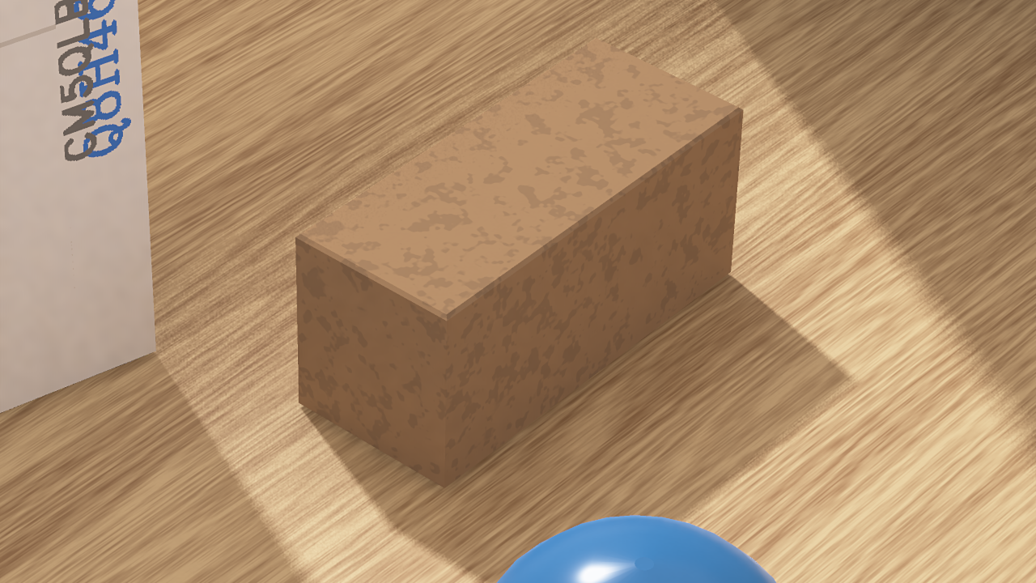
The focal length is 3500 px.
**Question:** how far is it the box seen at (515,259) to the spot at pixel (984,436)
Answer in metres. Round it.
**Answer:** 0.11m.

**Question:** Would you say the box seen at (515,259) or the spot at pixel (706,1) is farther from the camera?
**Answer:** The spot at pixel (706,1).

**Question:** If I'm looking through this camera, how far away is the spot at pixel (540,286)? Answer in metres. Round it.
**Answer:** 0.73m.

